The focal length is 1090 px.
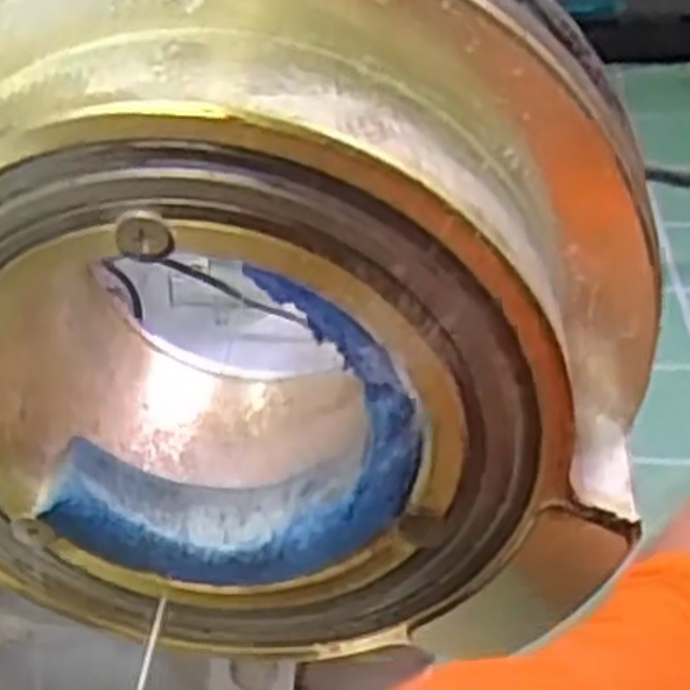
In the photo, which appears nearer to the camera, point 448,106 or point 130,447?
point 448,106

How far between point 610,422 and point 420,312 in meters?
0.048

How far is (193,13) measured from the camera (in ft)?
0.426

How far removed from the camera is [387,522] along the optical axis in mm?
152

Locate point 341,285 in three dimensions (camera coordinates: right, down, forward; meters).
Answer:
(-0.001, -0.007, 0.128)

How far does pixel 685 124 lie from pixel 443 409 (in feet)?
1.419

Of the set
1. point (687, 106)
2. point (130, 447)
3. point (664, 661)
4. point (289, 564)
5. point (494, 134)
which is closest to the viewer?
point (664, 661)

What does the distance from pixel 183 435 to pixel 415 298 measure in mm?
73

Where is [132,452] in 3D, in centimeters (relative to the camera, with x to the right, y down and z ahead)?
(-3.6, 1.8, 18.0)

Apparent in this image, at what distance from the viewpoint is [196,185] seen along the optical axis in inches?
4.77

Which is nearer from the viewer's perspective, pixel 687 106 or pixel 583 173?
pixel 583 173

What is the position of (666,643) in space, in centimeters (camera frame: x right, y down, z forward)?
(3.4, 3.2, 11.8)

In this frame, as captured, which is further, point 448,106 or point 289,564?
point 289,564

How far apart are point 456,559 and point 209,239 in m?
0.061

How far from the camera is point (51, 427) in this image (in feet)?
0.545

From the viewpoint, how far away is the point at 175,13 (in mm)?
130

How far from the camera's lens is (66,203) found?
0.124 meters

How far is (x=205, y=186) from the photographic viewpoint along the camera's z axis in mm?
121

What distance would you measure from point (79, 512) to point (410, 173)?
72 mm

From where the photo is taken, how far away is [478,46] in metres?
0.130

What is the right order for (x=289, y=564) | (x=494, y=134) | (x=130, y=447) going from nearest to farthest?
1. (x=494, y=134)
2. (x=289, y=564)
3. (x=130, y=447)

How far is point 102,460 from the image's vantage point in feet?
0.534

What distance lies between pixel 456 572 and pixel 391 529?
12 millimetres
